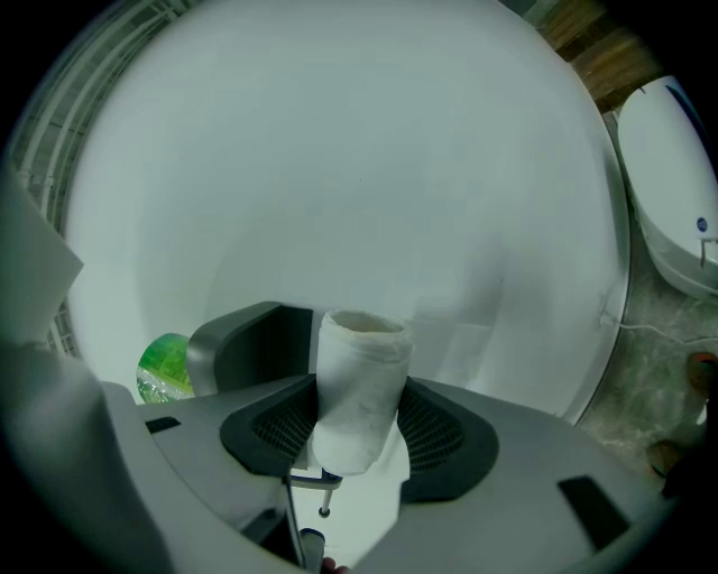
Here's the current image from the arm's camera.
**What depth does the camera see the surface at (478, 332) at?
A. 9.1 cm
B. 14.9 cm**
B

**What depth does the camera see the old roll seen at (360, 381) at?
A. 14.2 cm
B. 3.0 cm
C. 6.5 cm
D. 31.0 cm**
C

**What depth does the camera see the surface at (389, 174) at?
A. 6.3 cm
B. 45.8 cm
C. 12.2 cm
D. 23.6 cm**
C

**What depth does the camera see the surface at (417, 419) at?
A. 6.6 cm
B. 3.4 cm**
A

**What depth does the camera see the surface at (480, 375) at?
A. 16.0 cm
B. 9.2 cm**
A

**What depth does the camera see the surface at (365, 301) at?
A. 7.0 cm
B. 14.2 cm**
B

